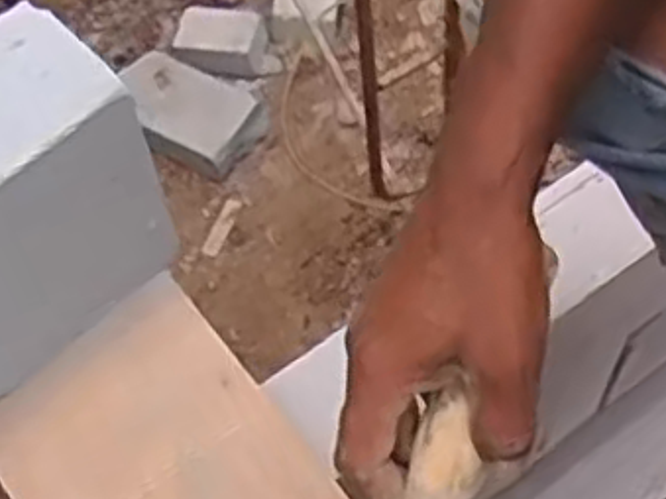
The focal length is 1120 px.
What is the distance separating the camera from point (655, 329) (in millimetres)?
1176

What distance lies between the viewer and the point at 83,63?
73.7 centimetres

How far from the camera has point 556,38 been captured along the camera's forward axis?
1.380ft

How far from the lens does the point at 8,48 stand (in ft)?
2.36

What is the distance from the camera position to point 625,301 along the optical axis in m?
1.11

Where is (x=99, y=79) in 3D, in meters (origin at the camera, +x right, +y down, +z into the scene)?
(-0.150, -0.109, 0.738)

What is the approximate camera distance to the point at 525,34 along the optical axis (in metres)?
0.42

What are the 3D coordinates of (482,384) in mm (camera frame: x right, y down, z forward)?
(56, 50, 408)

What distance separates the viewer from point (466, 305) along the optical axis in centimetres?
41.2

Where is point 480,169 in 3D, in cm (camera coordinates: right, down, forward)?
(5.5, -2.9, 41.8)

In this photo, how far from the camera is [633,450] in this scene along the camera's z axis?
6.978 ft

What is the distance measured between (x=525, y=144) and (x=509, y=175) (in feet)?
0.04

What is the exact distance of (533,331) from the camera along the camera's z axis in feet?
1.35
